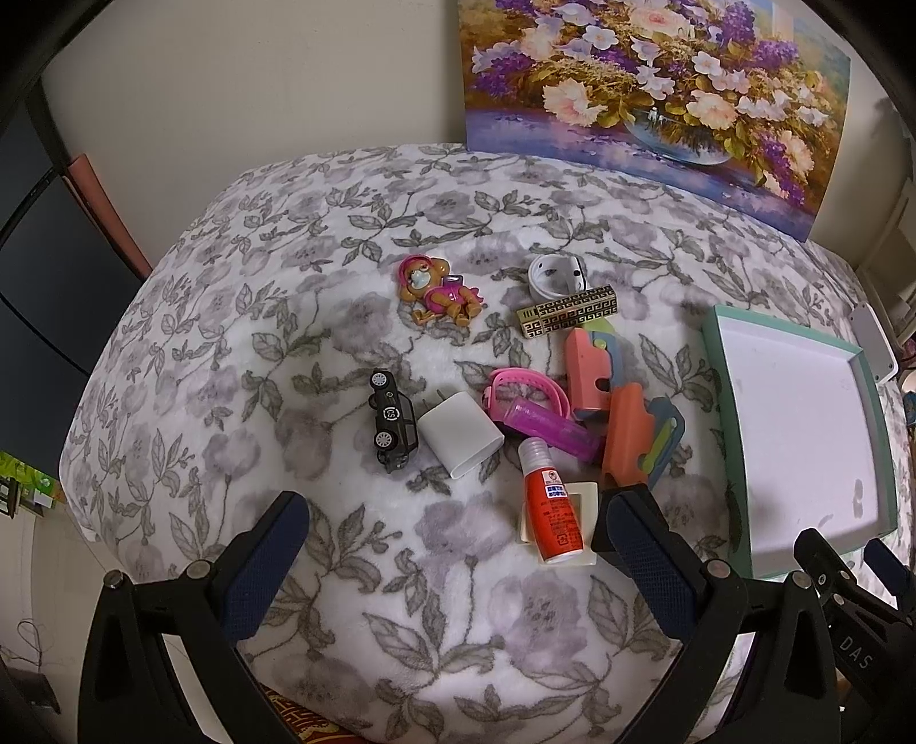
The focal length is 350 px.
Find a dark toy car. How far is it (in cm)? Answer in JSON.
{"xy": [395, 424], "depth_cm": 22.5}
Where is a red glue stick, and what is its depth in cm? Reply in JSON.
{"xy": [551, 515], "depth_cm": 17.5}
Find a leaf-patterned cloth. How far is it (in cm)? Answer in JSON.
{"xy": [411, 621], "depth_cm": 19.1}
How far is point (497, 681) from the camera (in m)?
0.17
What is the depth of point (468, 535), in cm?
21.6
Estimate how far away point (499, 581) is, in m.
0.20
